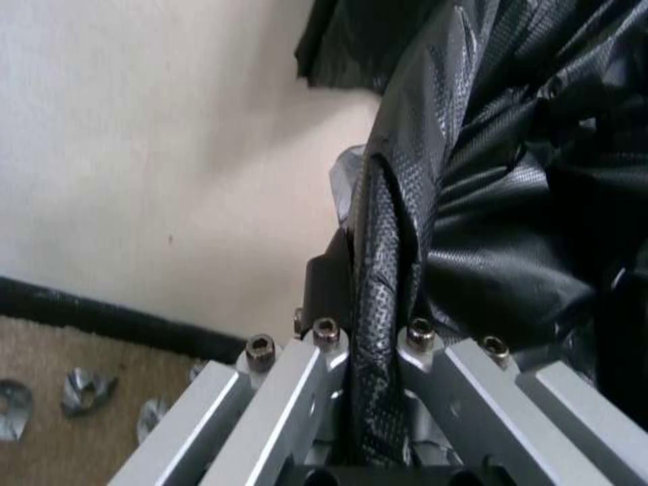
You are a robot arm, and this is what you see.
In this image, the depth of the spot at pixel (x=65, y=89) is roughly 11.1 inches.
The depth of the spot at pixel (x=197, y=138) is 12.7 inches.
The real-world distance between the spot at pixel (x=141, y=120) and the spot at pixel (x=65, y=89) is approximately 2.4 inches.
The segment joining the spot at pixel (x=59, y=297) and the spot at pixel (x=197, y=138) has a length of 10.3 inches.
Looking at the spot at pixel (x=59, y=297) and the spot at pixel (x=141, y=120), the camera sits closer to the spot at pixel (x=141, y=120).
The depth of the spot at pixel (x=169, y=343) minus the depth of the spot at pixel (x=74, y=263) comes out to 3.3 inches.
